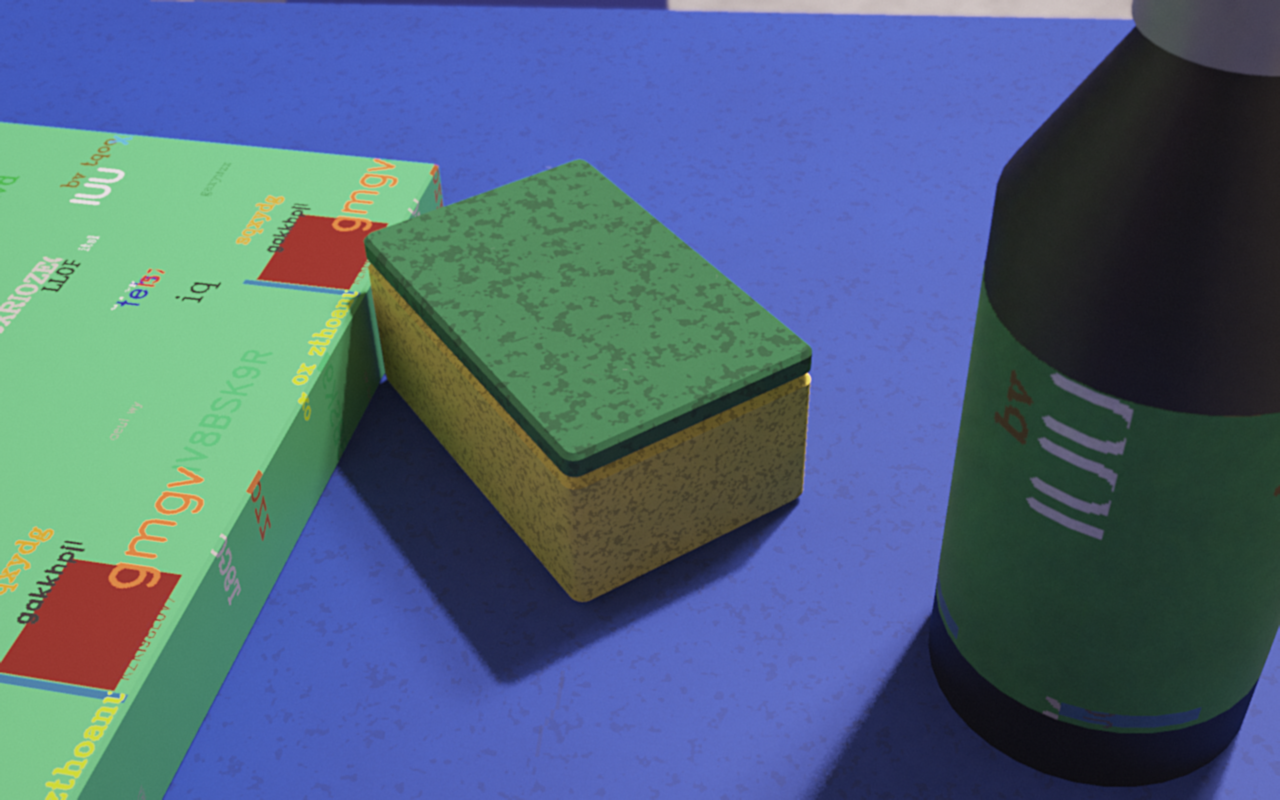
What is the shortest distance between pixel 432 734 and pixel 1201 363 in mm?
147

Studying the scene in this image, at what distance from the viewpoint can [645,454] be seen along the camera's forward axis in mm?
285

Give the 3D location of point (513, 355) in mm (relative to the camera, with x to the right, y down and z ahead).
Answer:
(-24, -8, 296)

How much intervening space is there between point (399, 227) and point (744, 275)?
0.093 m

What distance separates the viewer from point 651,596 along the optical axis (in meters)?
0.302

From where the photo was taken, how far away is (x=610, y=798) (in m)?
0.266

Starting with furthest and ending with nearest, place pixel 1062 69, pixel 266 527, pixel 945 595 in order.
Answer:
1. pixel 1062 69
2. pixel 266 527
3. pixel 945 595

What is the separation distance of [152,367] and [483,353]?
0.072m

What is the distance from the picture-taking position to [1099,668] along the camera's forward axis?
0.813ft

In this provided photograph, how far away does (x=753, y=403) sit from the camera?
0.967 ft

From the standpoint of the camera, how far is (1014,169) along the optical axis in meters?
0.227

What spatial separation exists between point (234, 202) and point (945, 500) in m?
0.176

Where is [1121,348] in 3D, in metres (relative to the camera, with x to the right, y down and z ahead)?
(0.065, -0.007, 0.210)

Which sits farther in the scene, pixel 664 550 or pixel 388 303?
pixel 388 303

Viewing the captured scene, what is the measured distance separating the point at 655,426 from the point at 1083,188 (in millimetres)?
97

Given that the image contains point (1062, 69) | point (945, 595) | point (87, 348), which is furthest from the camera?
point (1062, 69)

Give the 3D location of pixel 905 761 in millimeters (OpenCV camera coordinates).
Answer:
(46, 63, 271)

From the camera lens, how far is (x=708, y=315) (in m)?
0.304

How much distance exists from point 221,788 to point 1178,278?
0.585ft

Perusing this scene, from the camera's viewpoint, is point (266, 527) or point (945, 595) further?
point (266, 527)

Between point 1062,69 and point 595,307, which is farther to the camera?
point 1062,69

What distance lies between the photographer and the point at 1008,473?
23.8 cm

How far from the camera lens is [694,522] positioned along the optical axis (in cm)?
30.4
